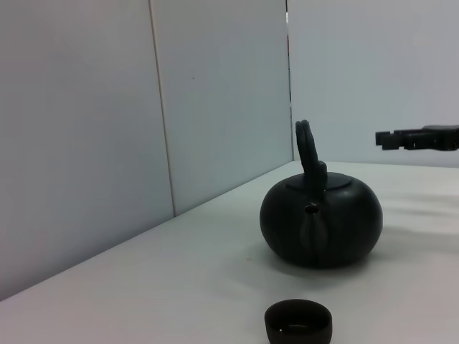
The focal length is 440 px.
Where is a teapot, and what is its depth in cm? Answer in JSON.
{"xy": [320, 216], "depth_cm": 43.3}
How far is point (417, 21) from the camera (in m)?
0.790
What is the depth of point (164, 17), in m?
0.633
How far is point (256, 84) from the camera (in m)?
0.842
